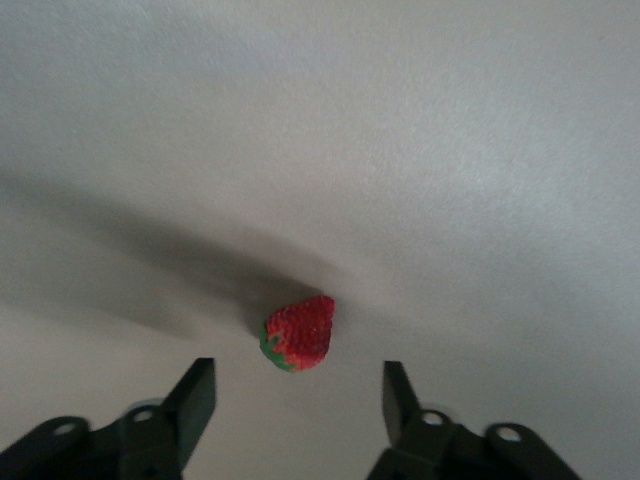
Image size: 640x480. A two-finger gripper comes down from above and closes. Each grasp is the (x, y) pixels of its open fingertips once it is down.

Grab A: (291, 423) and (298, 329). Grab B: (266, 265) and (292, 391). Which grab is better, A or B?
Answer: B

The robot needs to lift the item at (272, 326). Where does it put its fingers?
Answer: [[292, 377], [298, 273]]

